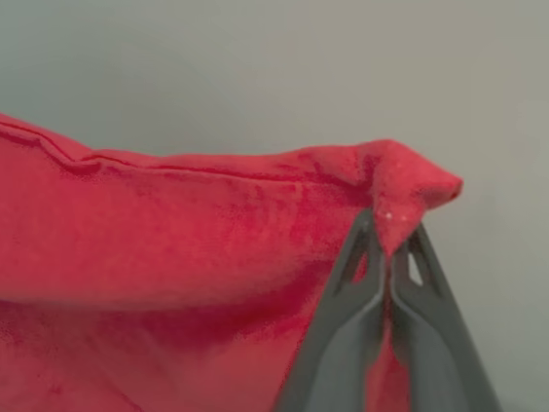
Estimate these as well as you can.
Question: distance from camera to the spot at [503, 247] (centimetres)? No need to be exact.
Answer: 35 centimetres

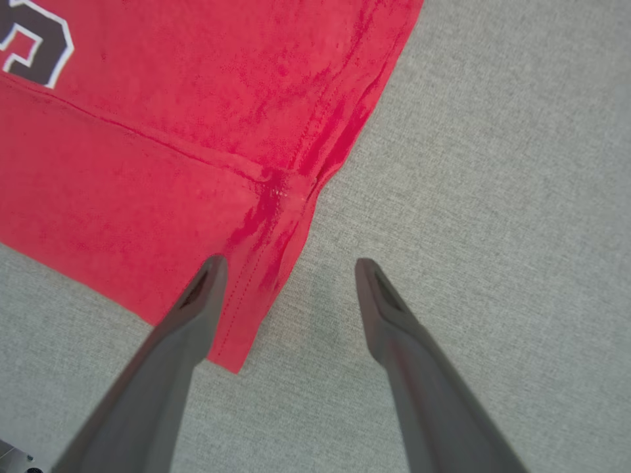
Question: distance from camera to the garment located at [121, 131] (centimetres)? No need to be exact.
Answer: 15 centimetres

